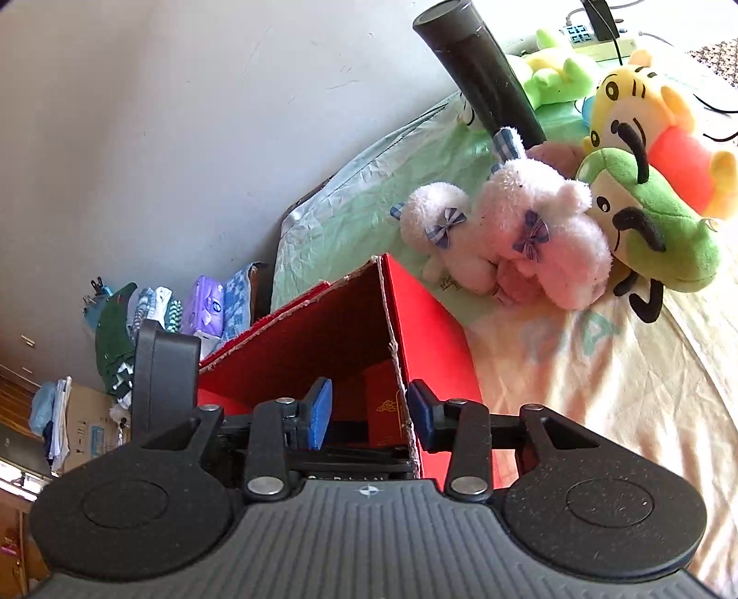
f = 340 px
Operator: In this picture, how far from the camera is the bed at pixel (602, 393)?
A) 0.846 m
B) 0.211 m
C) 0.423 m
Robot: B
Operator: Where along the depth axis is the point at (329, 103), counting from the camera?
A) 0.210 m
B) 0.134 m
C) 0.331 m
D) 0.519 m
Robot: D
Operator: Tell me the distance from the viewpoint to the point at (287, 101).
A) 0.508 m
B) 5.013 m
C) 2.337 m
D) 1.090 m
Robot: A
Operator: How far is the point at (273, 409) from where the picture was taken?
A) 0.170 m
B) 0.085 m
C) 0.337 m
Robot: B
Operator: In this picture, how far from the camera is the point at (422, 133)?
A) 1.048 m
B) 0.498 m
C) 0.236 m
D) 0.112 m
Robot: B
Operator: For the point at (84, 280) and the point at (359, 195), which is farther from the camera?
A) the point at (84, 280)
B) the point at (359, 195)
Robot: A
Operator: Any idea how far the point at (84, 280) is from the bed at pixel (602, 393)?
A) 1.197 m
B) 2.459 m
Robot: A
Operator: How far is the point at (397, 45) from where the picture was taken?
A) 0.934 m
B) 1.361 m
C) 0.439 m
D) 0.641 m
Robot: C
